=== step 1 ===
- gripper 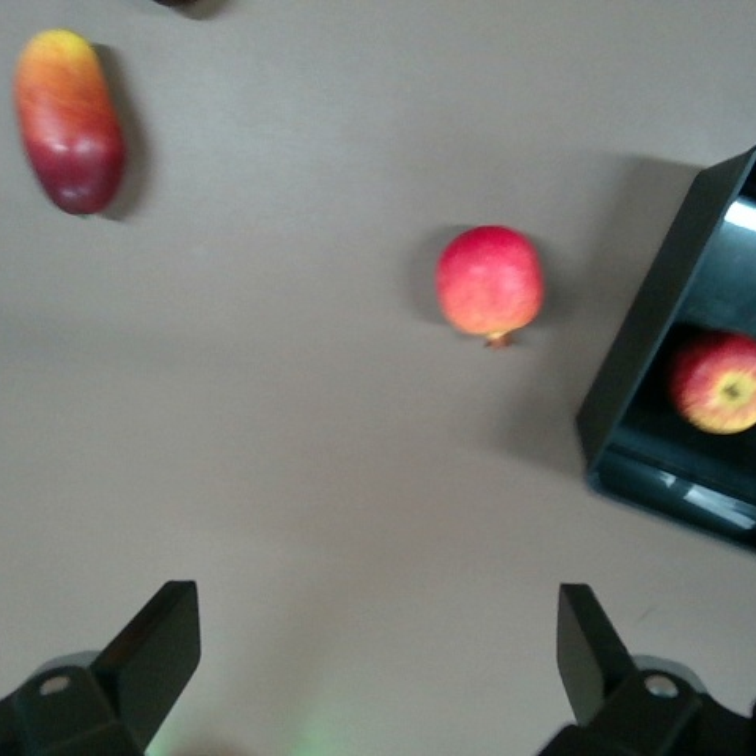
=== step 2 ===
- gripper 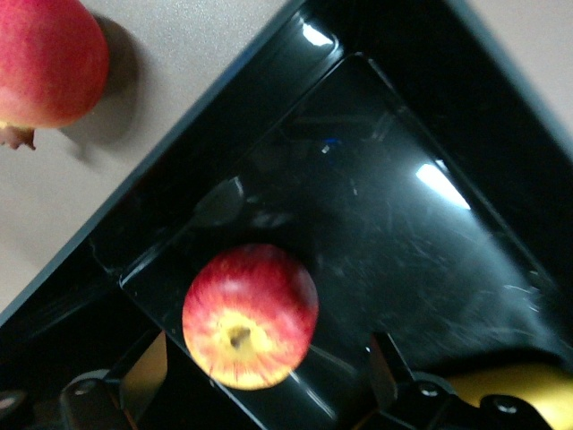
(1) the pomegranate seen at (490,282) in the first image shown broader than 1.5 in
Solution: yes
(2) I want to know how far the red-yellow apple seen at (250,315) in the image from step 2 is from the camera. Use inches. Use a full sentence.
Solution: From the lens, the red-yellow apple seen at (250,315) in the image from step 2 is about 6.3 in away.
